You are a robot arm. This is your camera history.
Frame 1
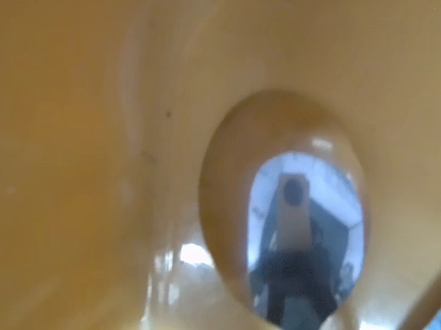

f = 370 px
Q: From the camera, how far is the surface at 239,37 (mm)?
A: around 77 mm
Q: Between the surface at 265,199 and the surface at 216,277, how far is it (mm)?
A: around 26 mm
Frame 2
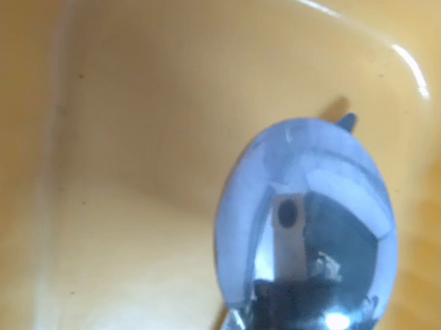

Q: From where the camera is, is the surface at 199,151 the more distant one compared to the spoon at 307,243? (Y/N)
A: Y
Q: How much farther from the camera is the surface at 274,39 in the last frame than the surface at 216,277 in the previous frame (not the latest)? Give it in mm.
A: 32 mm
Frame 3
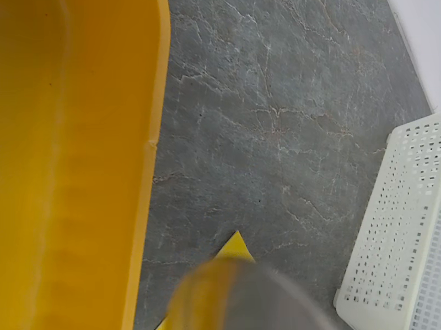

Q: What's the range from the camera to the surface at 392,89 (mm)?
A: around 525 mm
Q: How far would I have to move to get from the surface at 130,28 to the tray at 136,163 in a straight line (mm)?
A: around 60 mm
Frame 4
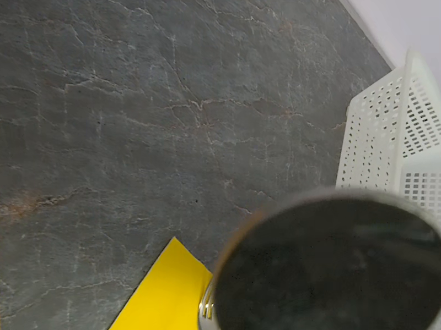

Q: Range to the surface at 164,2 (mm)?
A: around 331 mm
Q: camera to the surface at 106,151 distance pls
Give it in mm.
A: around 282 mm
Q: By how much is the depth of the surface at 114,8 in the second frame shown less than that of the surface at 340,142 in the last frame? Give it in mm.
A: 377 mm
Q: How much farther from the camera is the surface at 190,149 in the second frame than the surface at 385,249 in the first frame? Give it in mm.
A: 44 mm
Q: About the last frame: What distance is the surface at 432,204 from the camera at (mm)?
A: around 548 mm
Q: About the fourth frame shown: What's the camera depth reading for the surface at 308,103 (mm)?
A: around 452 mm
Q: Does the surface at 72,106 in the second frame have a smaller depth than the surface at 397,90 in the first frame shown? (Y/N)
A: N
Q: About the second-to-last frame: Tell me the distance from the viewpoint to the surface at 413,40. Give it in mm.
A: around 569 mm
